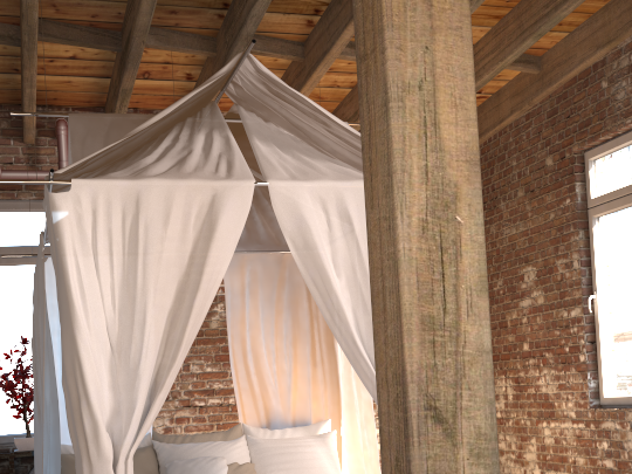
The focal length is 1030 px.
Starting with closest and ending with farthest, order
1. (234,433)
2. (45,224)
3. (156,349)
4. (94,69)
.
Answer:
(156,349)
(45,224)
(234,433)
(94,69)

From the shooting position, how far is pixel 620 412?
657cm

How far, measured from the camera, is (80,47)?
702 cm

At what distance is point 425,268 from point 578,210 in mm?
4382

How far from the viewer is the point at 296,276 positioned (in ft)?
23.1

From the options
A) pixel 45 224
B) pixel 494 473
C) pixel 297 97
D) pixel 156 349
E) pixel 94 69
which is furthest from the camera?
pixel 94 69

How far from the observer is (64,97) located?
792cm

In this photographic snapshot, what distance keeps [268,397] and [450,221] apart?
12.9 feet

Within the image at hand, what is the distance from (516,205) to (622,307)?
5.18 feet

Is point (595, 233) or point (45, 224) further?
point (595, 233)

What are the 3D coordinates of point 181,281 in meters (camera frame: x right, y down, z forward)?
(-0.58, 0.20, 4.63)

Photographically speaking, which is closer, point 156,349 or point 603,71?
point 156,349

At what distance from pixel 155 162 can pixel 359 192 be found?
935mm

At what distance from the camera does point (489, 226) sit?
8.56m

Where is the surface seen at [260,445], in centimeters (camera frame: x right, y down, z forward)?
(-36, 133, 659)

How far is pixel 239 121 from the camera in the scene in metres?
5.82

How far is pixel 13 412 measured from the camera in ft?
25.4

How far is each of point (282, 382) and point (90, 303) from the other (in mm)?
2608

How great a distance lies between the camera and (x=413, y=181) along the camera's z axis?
10.2ft

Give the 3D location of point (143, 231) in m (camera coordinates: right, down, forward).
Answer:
(-0.73, -0.02, 4.56)

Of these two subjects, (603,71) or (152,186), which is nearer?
(152,186)

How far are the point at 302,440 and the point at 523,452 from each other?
2.17 meters

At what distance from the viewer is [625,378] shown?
670 centimetres
